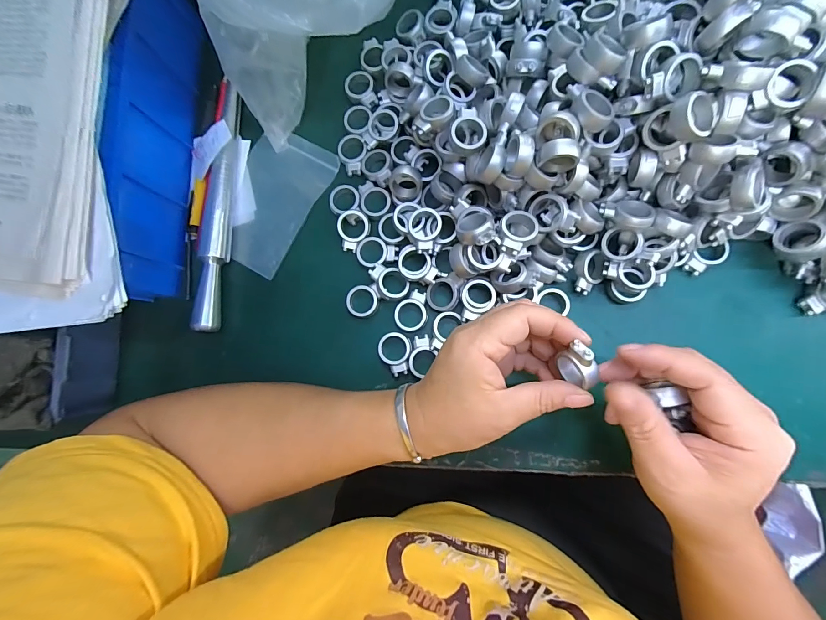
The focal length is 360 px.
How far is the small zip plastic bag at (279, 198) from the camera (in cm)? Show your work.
Opposite edges: (306, 140), (237, 262)
Actual size ~ 12.4 cm
Size in pixels = sqrt((306 - 237)**2 + (262 - 140)**2) = 140 px
Distance from the camera = focal length * actual size / size in pixels = 360 * 12.4 / 140 = 31.9 cm
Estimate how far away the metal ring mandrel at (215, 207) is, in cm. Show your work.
Opposite edges: (229, 83), (205, 332)
Actual size ~ 21.4 cm
Size in pixels = sqrt((229 - 205)**2 + (332 - 83)**2) = 250 px
Distance from the camera = focal length * actual size / size in pixels = 360 * 21.4 / 250 = 30.8 cm
